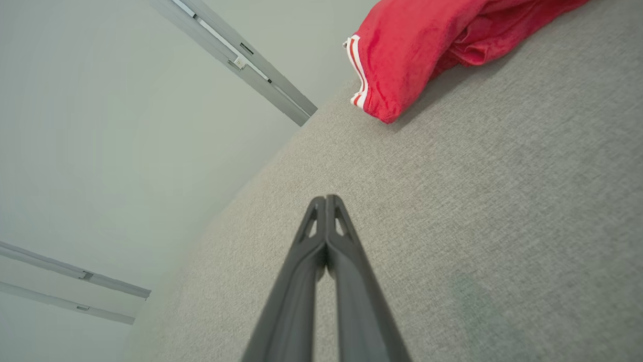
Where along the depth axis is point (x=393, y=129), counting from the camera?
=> 245 millimetres
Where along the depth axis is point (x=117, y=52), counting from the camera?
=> 575 millimetres
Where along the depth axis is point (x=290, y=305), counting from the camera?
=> 61 millimetres
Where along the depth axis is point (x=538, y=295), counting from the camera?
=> 119 millimetres
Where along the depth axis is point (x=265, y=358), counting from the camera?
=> 51 millimetres
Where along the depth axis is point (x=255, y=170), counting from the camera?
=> 817 millimetres
